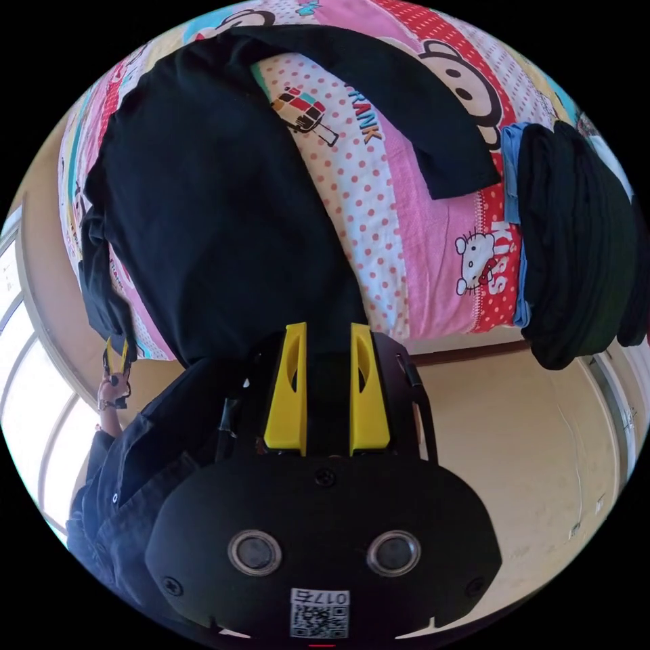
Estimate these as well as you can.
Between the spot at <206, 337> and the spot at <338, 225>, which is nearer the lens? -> The spot at <338, 225>.
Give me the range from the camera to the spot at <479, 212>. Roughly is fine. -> Roughly 161 millimeters.
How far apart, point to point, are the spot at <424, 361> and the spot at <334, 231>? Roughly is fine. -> Roughly 1003 millimeters.
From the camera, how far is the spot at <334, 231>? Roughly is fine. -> Roughly 214 millimeters.
